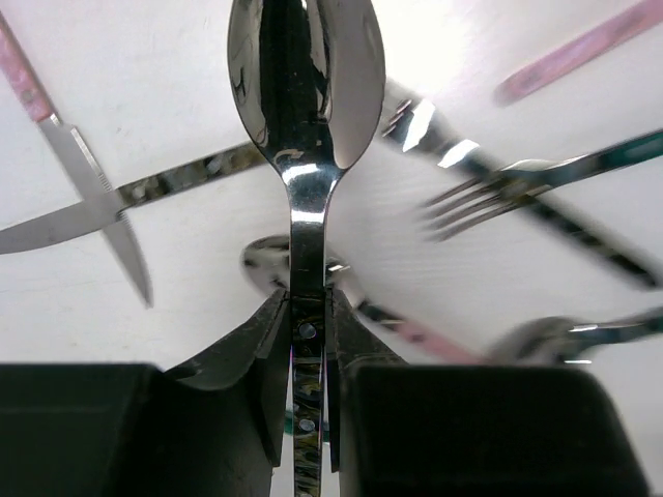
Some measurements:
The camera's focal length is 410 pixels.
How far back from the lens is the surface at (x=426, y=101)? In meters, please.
Approximately 0.210 meters.

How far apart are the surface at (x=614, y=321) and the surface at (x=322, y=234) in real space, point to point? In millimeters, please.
Approximately 207 millimeters.

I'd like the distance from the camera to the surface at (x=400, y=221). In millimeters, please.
Approximately 227 millimeters.

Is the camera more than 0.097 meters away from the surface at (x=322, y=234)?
Yes.

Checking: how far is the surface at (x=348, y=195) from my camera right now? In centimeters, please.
Approximately 22.5 centimeters.

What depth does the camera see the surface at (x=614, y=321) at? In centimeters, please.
Approximately 23.5 centimeters.

